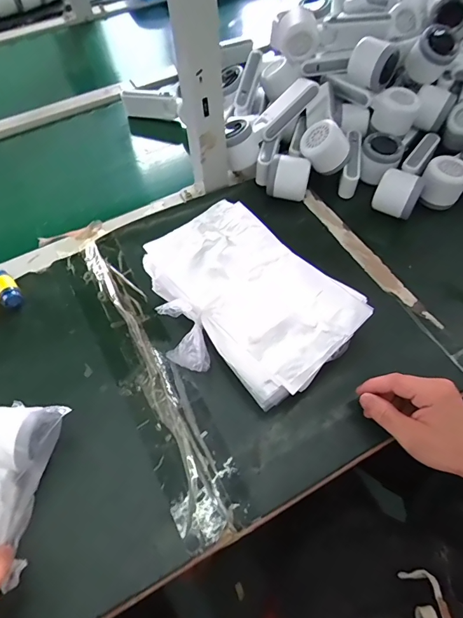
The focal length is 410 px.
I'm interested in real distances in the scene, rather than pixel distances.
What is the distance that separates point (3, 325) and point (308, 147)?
1.526 ft

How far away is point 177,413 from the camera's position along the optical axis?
1.436 ft

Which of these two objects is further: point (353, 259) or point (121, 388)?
point (353, 259)

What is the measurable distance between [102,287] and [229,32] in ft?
3.560

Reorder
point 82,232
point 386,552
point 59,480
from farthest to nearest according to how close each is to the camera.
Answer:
point 82,232
point 386,552
point 59,480

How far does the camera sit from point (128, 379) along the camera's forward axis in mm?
464

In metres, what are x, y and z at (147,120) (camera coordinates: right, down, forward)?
(-0.151, -0.339, 0.734)

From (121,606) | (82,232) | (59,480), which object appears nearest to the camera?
(121,606)

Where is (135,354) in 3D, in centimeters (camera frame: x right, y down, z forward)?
(-11.3, 5.4, 47.8)

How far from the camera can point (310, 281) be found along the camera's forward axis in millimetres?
468

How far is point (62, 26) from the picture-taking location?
946mm

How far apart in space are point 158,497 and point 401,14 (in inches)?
28.55

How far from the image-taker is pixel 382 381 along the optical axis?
1.333ft

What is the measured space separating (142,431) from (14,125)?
60.9 centimetres

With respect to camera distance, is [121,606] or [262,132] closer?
[121,606]

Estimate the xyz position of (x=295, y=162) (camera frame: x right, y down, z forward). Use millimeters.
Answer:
(88, -201, 560)

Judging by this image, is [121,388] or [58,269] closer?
[121,388]

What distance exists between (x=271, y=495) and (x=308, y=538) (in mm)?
181

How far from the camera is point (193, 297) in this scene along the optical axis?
451mm

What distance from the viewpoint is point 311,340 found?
429 millimetres

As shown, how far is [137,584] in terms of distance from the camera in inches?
14.58

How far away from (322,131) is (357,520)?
1.712 ft

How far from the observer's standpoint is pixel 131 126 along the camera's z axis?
2.432 ft
